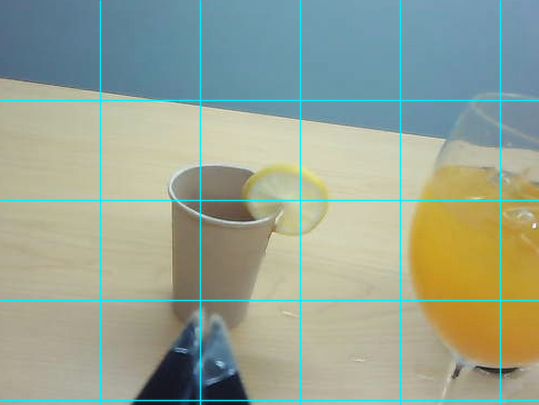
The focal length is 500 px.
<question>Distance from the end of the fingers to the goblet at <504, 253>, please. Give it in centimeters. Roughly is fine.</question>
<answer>roughly 12 cm</answer>
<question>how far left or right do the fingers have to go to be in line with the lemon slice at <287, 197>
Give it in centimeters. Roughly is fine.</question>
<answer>Looks like 3 cm right.</answer>
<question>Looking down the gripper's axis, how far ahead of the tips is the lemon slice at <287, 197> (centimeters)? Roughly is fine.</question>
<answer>19 cm from the fingertips.</answer>
